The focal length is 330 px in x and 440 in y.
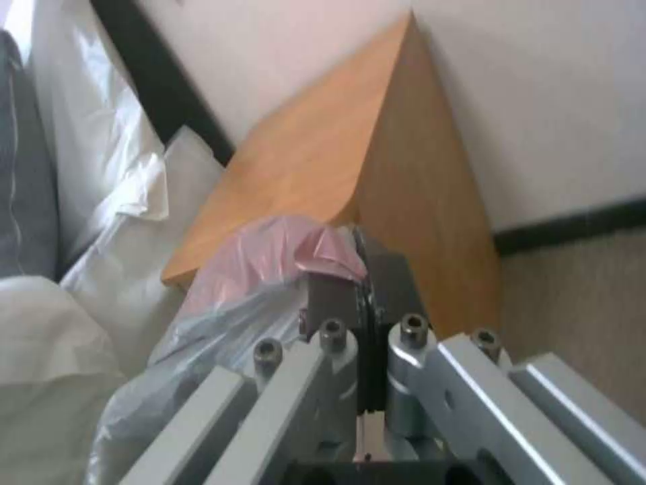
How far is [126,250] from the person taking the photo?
0.581m

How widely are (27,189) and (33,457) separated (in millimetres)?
352

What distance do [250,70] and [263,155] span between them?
0.180m

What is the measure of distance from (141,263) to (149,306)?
0.061 metres

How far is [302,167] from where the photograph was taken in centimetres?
42.2

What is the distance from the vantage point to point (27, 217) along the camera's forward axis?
56.0cm

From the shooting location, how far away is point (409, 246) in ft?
1.245

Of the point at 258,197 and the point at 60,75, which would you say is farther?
the point at 60,75

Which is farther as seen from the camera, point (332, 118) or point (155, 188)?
point (155, 188)

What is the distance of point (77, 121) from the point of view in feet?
1.992

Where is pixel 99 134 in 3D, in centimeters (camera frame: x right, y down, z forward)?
(-43.2, -15.5, 61.9)

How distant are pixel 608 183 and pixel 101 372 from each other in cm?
83.5

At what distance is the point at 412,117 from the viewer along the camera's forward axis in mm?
437

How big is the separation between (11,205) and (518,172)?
88.1cm

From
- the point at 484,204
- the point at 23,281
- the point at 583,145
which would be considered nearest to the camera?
the point at 23,281

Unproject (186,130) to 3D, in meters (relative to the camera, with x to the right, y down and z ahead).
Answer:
(-0.314, -0.190, 0.737)

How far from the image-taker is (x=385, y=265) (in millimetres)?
127

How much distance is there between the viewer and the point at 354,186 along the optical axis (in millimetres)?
310

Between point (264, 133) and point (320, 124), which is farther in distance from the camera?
point (264, 133)

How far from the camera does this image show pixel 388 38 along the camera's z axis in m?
0.485

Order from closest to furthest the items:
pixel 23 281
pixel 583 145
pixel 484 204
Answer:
pixel 23 281
pixel 583 145
pixel 484 204

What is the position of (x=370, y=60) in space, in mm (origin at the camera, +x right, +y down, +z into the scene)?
(68, -203, 484)

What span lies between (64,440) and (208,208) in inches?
12.79
